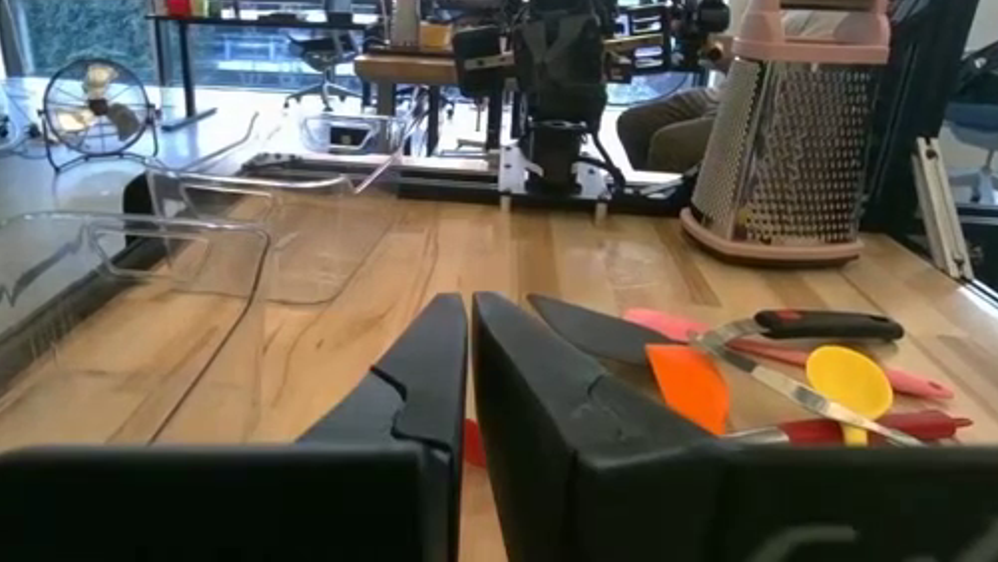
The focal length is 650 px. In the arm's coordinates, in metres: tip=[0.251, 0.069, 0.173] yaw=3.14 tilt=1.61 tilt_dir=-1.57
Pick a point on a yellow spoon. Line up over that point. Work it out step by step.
Yellow spoon: pixel (847, 375)
Spot straight below the gripper: below the picture
Error right in the picture ~ 0.255 m
Error up in the picture ~ 0.236 m
Picture right, in the arm's axes = (cos(yaw), sin(yaw)) = (cos(3.14), sin(3.14)) = (-1.000, 0.002)
Picture up, in the arm's axes = (-sin(yaw), cos(yaw)) = (-0.002, -1.000)
Move = error right * picture right + error up * picture up = 0.255 * (-1.000, 0.002) + 0.236 * (-0.002, -1.000) = (-0.255, -0.235) m
Goal = tip + move = (0.251, 0.069) + (-0.255, -0.235) = (-0.004, -0.166) m
Length of the move = sqrt((-0.255)**2 + (-0.235)**2) = 0.347 m
Already lined up (within 0.02 m)? 0.347 >= 0.02, so no
